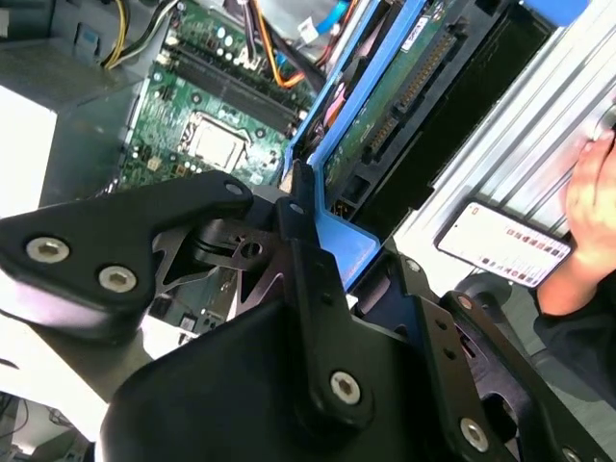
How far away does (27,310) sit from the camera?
6.4 centimetres

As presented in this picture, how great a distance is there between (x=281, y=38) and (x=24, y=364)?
0.316 m

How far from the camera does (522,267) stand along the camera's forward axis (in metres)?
0.491

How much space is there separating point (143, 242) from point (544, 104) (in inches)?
17.89

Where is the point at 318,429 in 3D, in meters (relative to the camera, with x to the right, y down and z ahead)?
(0.002, 0.033, 0.062)

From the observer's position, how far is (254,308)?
0.270 feet

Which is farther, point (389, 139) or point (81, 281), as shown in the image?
point (389, 139)

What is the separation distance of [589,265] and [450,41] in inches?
19.67

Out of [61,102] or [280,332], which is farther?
[61,102]

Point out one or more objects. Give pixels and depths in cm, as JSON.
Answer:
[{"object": "phone", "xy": [504, 241], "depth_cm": 47.3}, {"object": "disk", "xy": [404, 95], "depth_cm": 12.0}]

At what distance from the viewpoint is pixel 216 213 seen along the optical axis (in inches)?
4.01

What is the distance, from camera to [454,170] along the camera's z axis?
0.444 metres

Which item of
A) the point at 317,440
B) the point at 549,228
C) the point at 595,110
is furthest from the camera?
the point at 549,228

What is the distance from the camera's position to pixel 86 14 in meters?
0.375

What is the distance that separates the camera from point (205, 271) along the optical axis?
0.111m

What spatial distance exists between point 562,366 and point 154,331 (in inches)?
25.97

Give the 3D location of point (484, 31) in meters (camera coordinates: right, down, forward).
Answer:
(0.051, -0.056, 0.108)

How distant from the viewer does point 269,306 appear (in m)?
0.084
